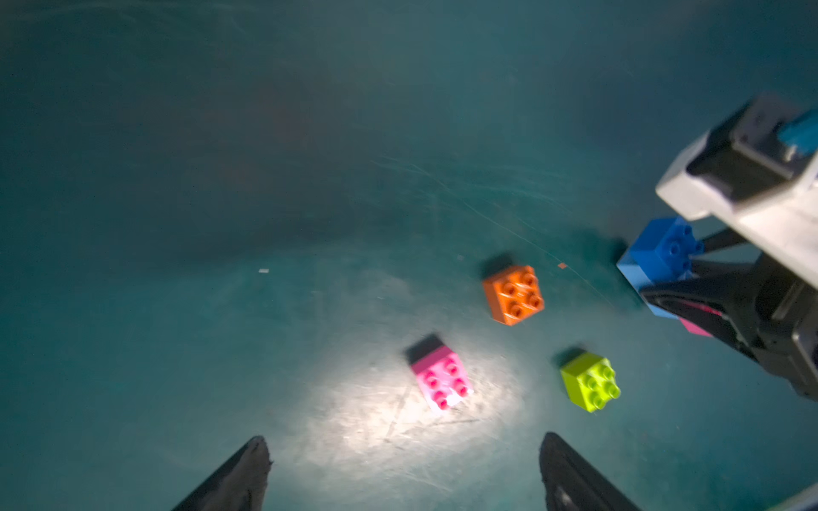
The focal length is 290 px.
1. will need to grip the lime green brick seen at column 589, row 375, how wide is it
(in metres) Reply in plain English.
I'd say 0.039 metres.
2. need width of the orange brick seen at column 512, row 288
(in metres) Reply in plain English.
Approximately 0.037 metres.
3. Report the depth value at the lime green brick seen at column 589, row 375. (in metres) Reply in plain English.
Its depth is about 0.226 metres.
